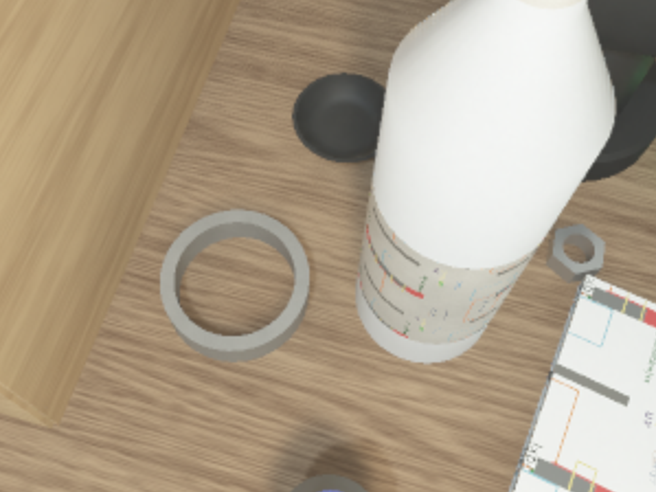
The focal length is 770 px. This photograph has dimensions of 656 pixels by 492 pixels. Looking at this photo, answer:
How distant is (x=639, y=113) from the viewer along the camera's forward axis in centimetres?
52.9

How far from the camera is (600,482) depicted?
449mm

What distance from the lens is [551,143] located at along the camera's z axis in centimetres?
26.9

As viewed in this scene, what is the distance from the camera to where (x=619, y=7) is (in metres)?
0.406

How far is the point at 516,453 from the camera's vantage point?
1.547 feet

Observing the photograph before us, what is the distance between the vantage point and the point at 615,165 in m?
0.527

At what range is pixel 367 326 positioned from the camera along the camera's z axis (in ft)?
1.611

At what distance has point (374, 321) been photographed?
47.2cm

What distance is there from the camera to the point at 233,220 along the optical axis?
1.642ft
